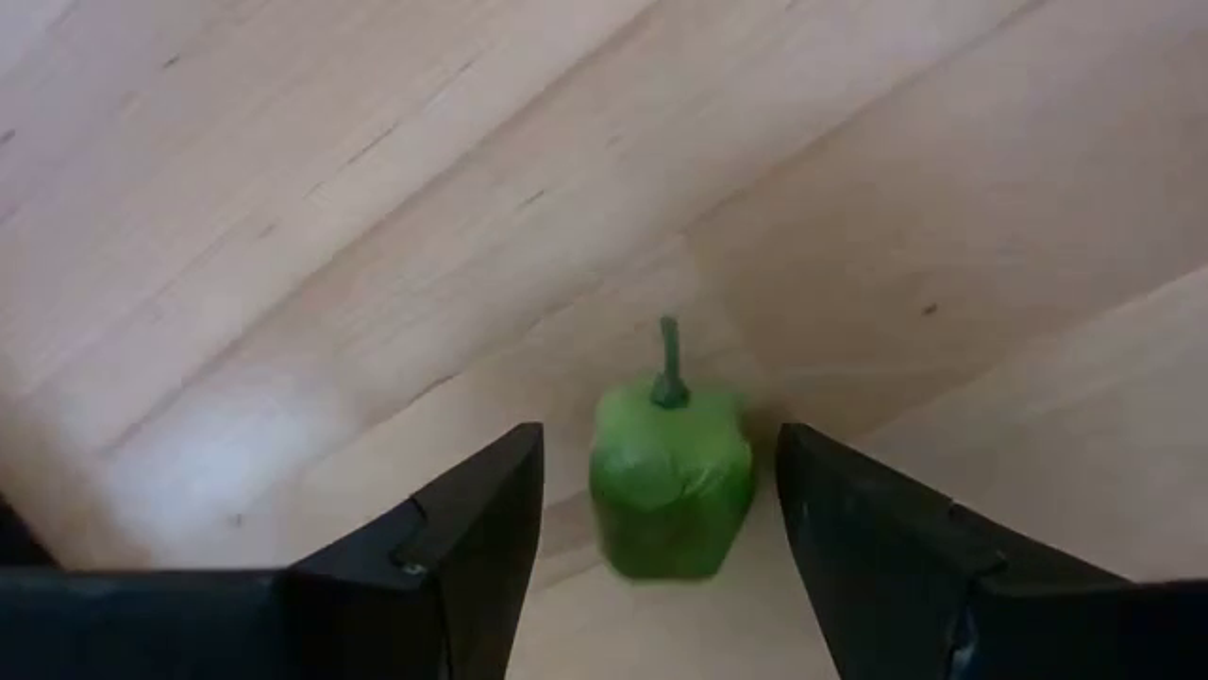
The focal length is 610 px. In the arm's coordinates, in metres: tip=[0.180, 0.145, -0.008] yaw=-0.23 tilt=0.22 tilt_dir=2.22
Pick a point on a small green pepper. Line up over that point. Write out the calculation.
Small green pepper: at (671, 495)
Spot straight below the gripper: (666, 453)
Gap right in the picture ≈ 0.003 m
Gap up in the picture ≈ 0.001 m
Picture right, in the arm's axes = (cos(yaw), sin(yaw)) = (cos(-0.23), sin(-0.23)) = (0.974, -0.228)
Picture up, in the arm's axes = (-sin(yaw), cos(yaw)) = (0.228, 0.974)
Move = gap right × picture right + gap up × picture up = 0.003 × (0.974, -0.228) + 0.001 × (0.228, 0.974) = (0.003, 0.000) m
Goal = tip + move = (0.180, 0.145) + (0.003, 0.000) = (0.183, 0.145) m
Distance to move = √(0.003² + 0.000²) = 0.003 m
Lined up before the move (within 0.02 m)? 0.003 < 0.02, so yes
